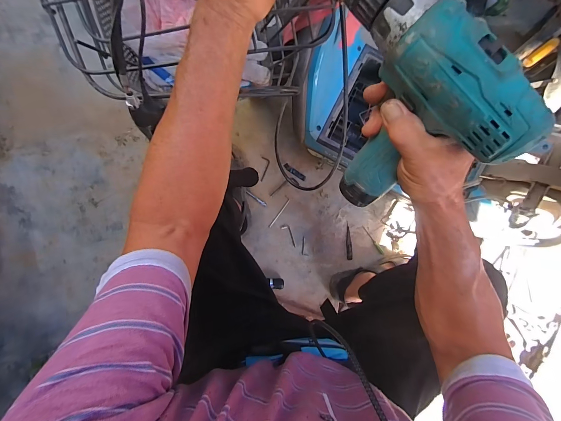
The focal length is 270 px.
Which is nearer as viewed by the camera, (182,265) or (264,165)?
(182,265)

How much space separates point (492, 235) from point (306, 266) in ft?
2.027

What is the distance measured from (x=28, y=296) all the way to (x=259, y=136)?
0.900 meters

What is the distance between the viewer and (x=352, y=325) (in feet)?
1.724

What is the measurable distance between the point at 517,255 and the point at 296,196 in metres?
0.746

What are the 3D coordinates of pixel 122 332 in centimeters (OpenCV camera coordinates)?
(-11.2, 8.6, 19.3)

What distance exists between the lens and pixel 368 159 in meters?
0.277

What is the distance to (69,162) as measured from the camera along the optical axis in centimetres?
85.1

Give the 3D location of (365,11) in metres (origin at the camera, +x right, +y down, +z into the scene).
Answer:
(0.061, -0.142, 0.194)

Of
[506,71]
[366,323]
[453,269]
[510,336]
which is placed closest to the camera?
[506,71]

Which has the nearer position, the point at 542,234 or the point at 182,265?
the point at 182,265

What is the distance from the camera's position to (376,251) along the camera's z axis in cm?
88.1

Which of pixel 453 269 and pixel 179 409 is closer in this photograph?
pixel 179 409

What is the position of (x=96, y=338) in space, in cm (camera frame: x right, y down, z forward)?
(-12.8, 8.9, 18.8)

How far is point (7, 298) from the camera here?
879mm

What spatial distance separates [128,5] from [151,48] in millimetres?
60

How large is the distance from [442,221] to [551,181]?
54.4 centimetres

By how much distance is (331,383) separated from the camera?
32.9cm

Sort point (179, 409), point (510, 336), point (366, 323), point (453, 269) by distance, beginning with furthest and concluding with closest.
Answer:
1. point (510, 336)
2. point (366, 323)
3. point (453, 269)
4. point (179, 409)

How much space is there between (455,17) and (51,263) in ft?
3.725

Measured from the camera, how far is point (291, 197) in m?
0.858

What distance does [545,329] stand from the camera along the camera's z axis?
936mm

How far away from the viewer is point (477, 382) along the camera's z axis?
0.961ft
